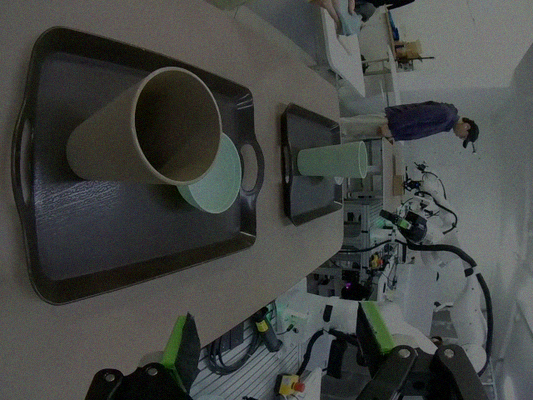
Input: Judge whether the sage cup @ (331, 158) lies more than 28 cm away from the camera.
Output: yes
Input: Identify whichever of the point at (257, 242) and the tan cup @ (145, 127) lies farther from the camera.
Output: the point at (257, 242)
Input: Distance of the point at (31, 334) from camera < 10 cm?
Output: no
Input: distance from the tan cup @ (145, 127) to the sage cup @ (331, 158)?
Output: 48.6 cm
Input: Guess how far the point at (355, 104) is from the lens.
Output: 391.8 cm
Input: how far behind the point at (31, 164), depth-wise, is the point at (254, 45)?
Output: 33.9 cm
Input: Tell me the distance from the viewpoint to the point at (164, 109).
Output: 25.6 cm
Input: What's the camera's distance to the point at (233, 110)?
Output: 51.9 cm
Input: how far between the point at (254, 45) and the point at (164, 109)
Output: 40.5 cm
